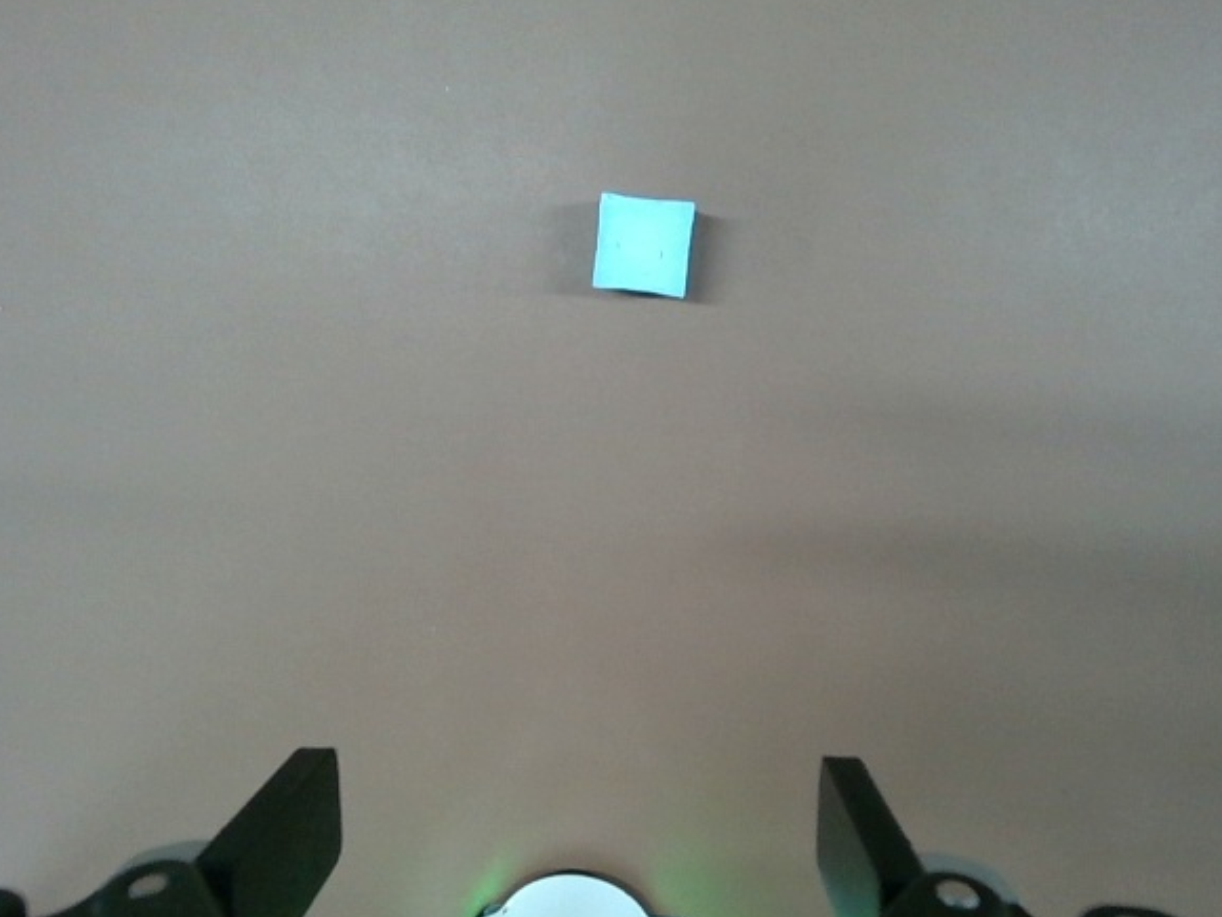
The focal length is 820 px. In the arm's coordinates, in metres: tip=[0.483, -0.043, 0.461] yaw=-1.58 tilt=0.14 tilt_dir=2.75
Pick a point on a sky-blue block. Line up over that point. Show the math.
Sky-blue block: pixel (646, 245)
Going straight down, the gripper lands at: (650, 442)
Offset right in the picture ≈ 0.002 m
Offset up in the picture ≈ 0.138 m
Picture right, in the arm's axes = (cos(yaw), sin(yaw)) = (cos(-1.58), sin(-1.58)) = (-0.009, -1.000)
Picture up, in the arm's axes = (-sin(yaw), cos(yaw)) = (1.000, -0.009)
Move = offset right × picture right + offset up × picture up = 0.002 × (-0.009, -1.000) + 0.138 × (1.000, -0.009) = (0.138, -0.003) m
Goal = tip + move = (0.483, -0.043) + (0.138, -0.003) = (0.621, -0.046) m
Length of the move = √(0.138² + (-0.003)²) = 0.138 m
Lined up to begin with (within 0.02 m)? 0.138 ≥ 0.02, so no
